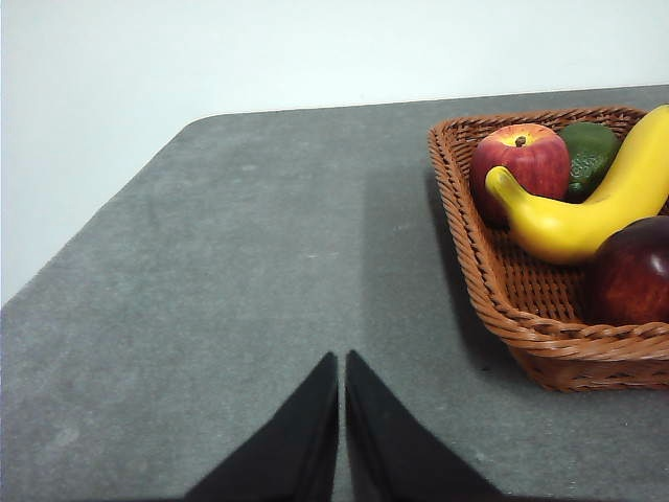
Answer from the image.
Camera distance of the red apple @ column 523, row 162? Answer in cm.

approximately 32.1 centimeters

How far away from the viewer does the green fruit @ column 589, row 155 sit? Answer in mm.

approximately 354 millimeters

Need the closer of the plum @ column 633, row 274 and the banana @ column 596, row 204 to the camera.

the plum

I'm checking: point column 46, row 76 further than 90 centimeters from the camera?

no

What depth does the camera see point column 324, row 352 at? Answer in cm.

approximately 28.4 centimeters

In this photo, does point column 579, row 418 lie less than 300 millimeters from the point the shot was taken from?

yes

